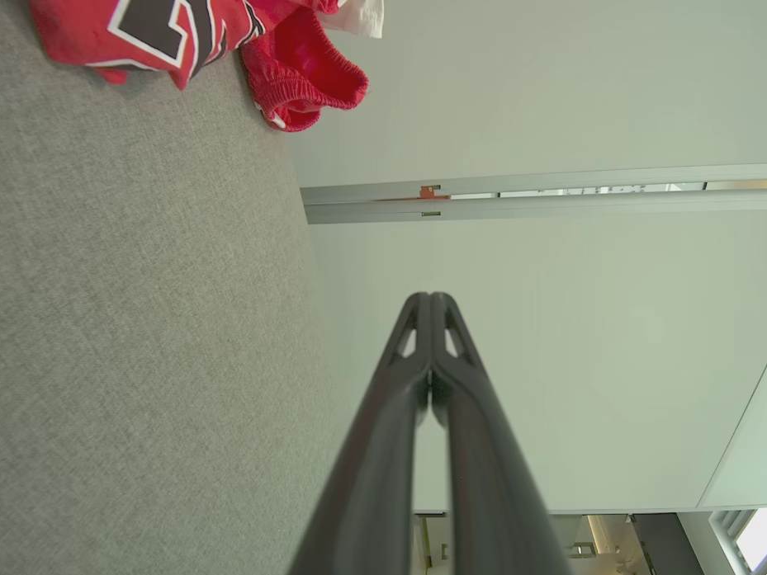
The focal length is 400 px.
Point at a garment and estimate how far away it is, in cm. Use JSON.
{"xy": [305, 79], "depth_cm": 29.5}
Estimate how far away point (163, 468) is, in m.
0.197
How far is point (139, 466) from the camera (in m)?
0.183
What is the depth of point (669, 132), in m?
0.642
